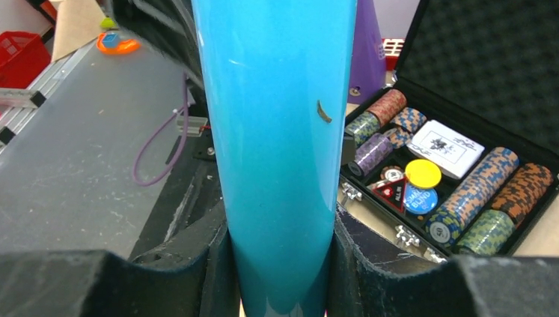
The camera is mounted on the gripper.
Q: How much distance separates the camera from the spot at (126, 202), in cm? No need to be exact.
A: 55 centimetres
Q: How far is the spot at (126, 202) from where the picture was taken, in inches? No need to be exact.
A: 22 inches
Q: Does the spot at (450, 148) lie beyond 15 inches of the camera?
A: Yes
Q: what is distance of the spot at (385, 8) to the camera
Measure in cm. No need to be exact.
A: 68 centimetres
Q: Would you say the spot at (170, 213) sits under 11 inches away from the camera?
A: No
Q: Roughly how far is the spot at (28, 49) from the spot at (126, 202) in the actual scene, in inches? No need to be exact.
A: 89 inches
